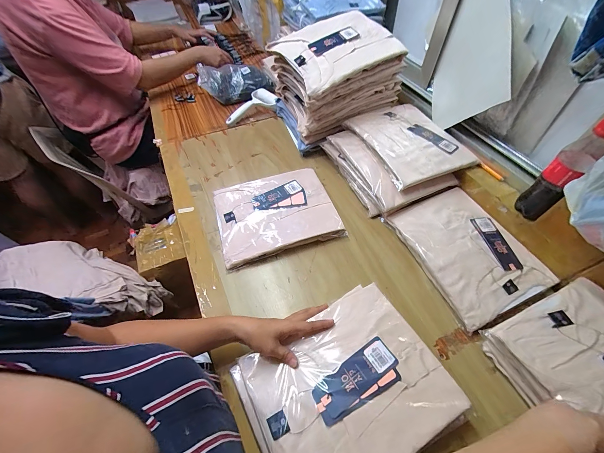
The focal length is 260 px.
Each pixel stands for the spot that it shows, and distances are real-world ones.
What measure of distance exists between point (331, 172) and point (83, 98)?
0.874 meters

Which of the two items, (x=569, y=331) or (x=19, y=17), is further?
(x=19, y=17)

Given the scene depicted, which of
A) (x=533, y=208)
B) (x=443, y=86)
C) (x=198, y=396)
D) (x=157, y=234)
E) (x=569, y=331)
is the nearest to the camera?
(x=198, y=396)

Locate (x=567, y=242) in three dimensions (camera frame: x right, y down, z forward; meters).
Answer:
(0.454, 0.028, 0.442)

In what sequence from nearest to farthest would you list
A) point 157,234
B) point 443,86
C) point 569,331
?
1. point 569,331
2. point 443,86
3. point 157,234

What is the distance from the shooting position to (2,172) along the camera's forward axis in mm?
1245

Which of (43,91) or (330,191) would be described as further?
(43,91)

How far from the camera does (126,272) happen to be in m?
0.985

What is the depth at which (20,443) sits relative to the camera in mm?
138

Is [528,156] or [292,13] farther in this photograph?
[292,13]

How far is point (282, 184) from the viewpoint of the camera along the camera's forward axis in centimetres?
61.7

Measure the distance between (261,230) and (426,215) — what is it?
0.351m

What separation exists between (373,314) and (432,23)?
27.52 inches

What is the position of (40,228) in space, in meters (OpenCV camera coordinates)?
(-1.462, 0.010, 1.447)

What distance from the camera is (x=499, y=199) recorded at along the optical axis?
0.533m

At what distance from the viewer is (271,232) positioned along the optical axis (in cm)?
53.4

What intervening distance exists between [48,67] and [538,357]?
1329 millimetres

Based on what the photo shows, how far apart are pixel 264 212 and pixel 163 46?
1074 millimetres

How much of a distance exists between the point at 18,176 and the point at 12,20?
936 millimetres

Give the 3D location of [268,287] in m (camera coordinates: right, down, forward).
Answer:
(-0.064, 0.117, 0.494)

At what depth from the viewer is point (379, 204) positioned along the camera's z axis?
0.548 meters

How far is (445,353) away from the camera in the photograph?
42.7cm

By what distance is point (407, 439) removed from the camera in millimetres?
319
